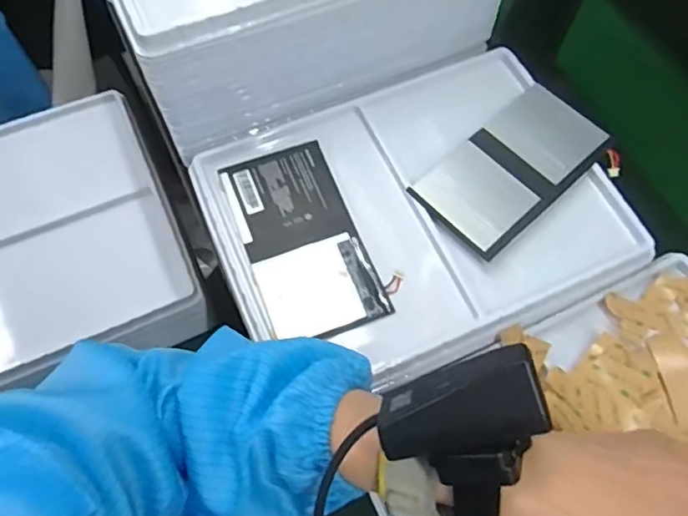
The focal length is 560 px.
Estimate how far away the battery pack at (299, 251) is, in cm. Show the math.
Endpoints: (283, 149), (347, 330)
Actual size ≈ 15.9 cm
Apparent size = sqrt((347 - 283)^2 + (330 - 149)^2) = 192 px
Distance from the camera = focal length * actual size / apparent size = 560 * 15.9 / 192 = 46.4 cm
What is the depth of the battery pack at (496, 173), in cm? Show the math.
Endpoints: (445, 226), (573, 108)
Actual size ≈ 15.0 cm
Apparent size = sqrt((573 - 445)^2 + (226 - 108)^2) = 174 px
Distance from the camera = focal length * actual size / apparent size = 560 * 15.0 / 174 = 48.3 cm
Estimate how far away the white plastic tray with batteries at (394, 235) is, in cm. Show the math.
Endpoints: (235, 302), (602, 170)
Actual size ≈ 33.3 cm
Apparent size = sqrt((602 - 235)^2 + (302 - 170)^2) = 390 px
Distance from the camera = focal length * actual size / apparent size = 560 * 33.3 / 390 = 47.8 cm
